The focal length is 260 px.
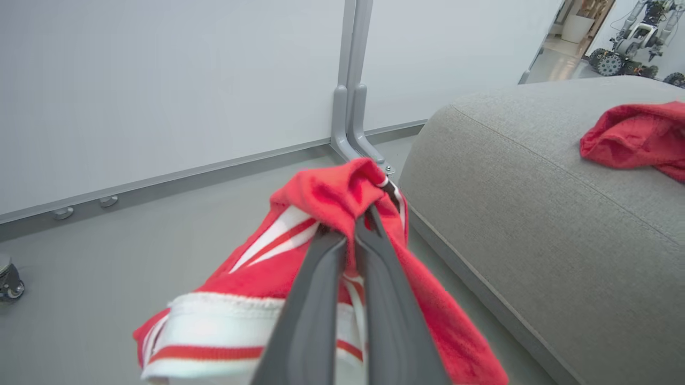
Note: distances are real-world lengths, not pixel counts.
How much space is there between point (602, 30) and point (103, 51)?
4466 mm

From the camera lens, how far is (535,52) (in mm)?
1143

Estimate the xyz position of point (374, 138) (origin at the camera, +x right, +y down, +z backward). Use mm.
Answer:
(109, -157, -923)

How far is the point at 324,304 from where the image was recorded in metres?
0.062

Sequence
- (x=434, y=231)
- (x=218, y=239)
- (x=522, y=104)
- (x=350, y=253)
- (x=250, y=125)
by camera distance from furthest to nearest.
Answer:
(x=250, y=125), (x=218, y=239), (x=434, y=231), (x=522, y=104), (x=350, y=253)

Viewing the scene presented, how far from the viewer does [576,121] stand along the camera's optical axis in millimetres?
384

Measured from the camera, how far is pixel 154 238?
0.548 metres

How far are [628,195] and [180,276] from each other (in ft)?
2.284

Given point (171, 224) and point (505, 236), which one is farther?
point (171, 224)

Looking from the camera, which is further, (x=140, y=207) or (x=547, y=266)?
(x=140, y=207)

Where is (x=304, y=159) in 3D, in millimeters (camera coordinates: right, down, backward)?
(-120, -74, -806)

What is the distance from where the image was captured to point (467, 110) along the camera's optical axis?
1.459 feet

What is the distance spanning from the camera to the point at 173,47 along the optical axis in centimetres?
45.9

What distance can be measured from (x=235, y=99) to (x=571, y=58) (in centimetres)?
432.2

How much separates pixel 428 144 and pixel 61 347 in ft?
2.294

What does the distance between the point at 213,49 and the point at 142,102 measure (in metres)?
0.167

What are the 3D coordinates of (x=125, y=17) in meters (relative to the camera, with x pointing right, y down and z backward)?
(-0.349, -0.265, -0.398)

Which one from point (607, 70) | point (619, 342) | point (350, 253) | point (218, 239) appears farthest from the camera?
point (607, 70)

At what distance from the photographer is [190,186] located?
0.676m

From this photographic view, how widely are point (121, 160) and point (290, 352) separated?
648 millimetres

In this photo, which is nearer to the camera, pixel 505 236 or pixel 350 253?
pixel 350 253

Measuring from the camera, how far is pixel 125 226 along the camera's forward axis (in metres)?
0.561

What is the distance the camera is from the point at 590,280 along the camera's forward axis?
0.303m
